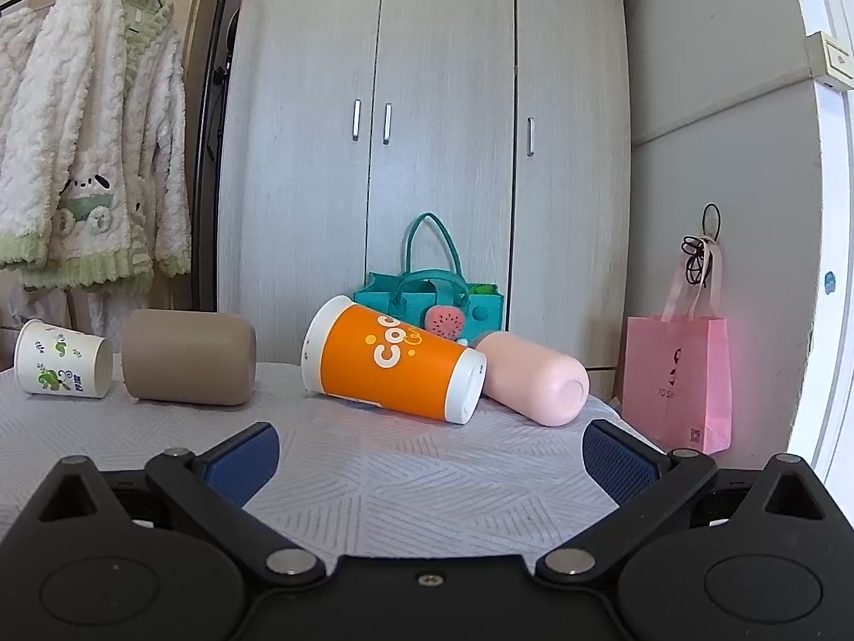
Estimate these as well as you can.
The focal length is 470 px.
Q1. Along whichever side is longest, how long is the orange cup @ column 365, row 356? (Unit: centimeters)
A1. Estimated 14.8 centimeters.

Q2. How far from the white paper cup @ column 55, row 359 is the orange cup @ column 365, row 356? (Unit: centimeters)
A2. Roughly 27.0 centimeters in a straight line.

